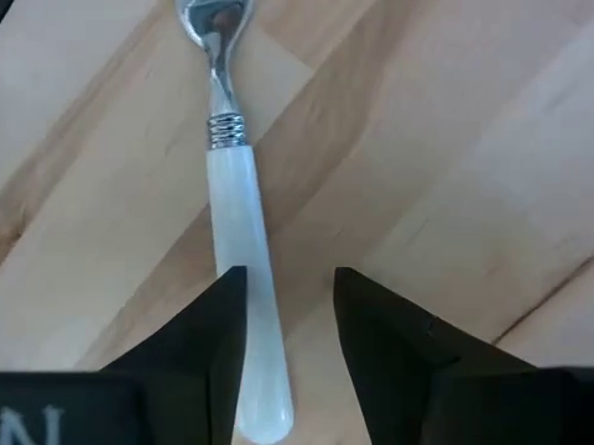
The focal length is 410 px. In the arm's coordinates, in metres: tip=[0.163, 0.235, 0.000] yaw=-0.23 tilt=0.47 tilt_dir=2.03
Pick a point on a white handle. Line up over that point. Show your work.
White handle: pixel (265, 412)
Where the gripper would land: (304, 288)
Offset right in the picture: about -0.010 m
Offset up in the picture: about -0.033 m
Picture right, in the arm's axes = (cos(yaw), sin(yaw)) = (cos(-0.23), sin(-0.23)) = (0.974, -0.228)
Picture up, in the arm's axes = (-sin(yaw), cos(yaw)) = (0.228, 0.974)
Move = offset right * picture right + offset up * picture up = -0.010 * (0.974, -0.228) + (-0.033) * (0.228, 0.974) = (-0.017, -0.030) m
New position = tip + move = (0.163, 0.235) + (-0.017, -0.030) = (0.146, 0.205) m
Length of the move = sqrt((-0.017)^2 + (-0.030)^2) = 0.034 m
Lined up to begin with (within 0.02 m)? 0.034 >= 0.02, so no
